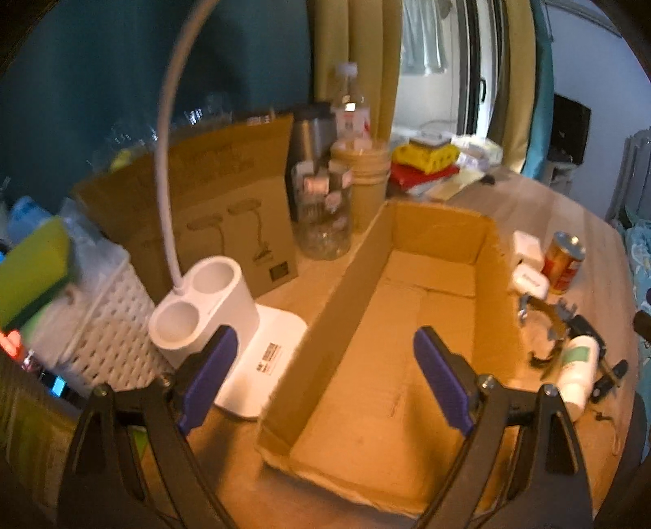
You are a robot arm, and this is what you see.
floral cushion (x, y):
not in view
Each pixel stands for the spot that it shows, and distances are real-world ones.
point <210, 91> ↔ point <323, 383> distance:
29.6 centimeters
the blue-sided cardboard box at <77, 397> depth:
not in frame
camera range to the open cardboard box at <411, 293>:
24.0 centimeters
